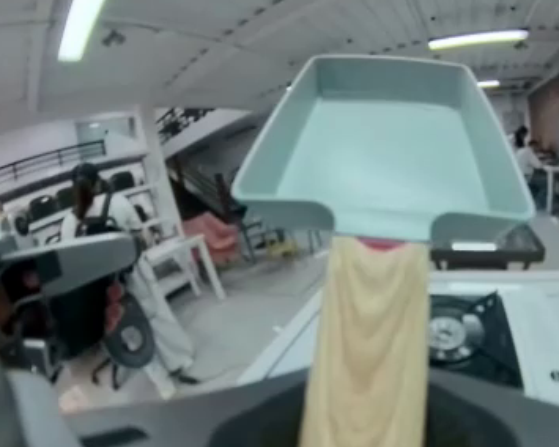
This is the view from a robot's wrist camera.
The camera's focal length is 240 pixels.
Q1. Which one is more in the foreground, the surface at (243, 265) or the black burner seen at (465, 331)?
A. the surface at (243, 265) B. the black burner seen at (465, 331)
A1. B

Q2. Tell me if the surface at (556, 82) is farther away than the surface at (518, 121).
A. No B. Yes
A2. A

Q3. Distance from the surface at (243, 265) to the surface at (501, 314)?
A. 3.8 metres B. 7.9 metres
A3. A

